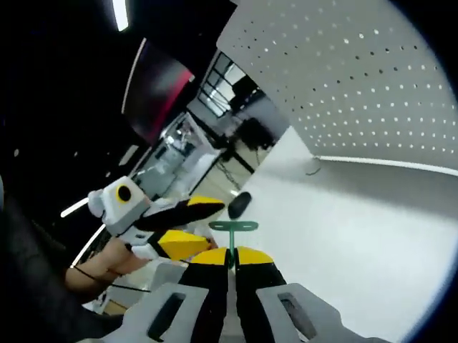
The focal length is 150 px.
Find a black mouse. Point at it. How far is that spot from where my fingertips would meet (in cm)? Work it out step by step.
Where the fingertips would meet: pixel (244, 238), depth ~ 12.8 cm
Black mouse: pixel (237, 206), depth ~ 45.3 cm
Ahead = object depth - fingertip depth = 45.3 - 12.8 = 32.5 cm
Right of the fingertips ~ 0.7 cm
Down from the fingertips ~ 3.5 cm
Total distance = sqrt(ahead**2 + right**2 + down**2) = sqrt(32.5**2 + 0.7**2 + 3.5**2) = 32.7 cm
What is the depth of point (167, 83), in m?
0.51
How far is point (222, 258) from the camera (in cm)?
8.5
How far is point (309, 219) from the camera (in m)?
0.26
